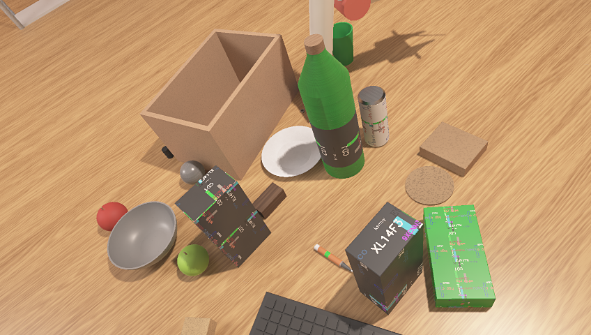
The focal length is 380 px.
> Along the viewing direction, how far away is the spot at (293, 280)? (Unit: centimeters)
68.3 centimeters
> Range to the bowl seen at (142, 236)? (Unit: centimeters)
82.7 centimeters
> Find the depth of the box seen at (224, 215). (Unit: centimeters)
62.7 centimeters
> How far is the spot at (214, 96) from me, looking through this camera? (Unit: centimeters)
98.9 centimeters
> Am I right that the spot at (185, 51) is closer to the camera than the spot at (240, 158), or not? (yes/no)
no
